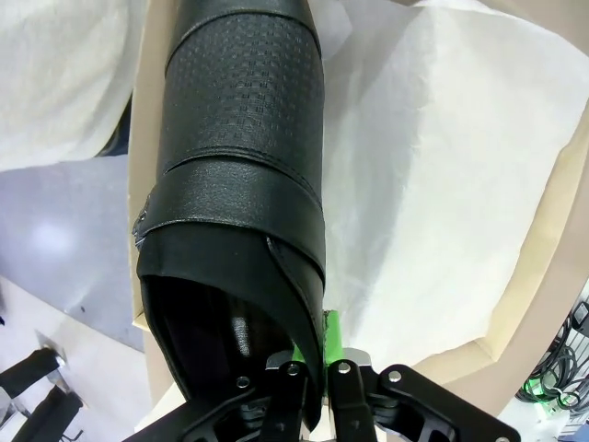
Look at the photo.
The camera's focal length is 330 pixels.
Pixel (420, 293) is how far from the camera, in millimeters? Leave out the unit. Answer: 263
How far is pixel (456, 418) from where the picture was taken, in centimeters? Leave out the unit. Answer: 7.4
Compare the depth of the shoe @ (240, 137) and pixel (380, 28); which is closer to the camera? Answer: shoe @ (240, 137)
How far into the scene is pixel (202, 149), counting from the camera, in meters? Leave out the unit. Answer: 0.102
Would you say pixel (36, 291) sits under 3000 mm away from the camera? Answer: Yes
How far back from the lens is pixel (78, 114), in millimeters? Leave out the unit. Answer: 360
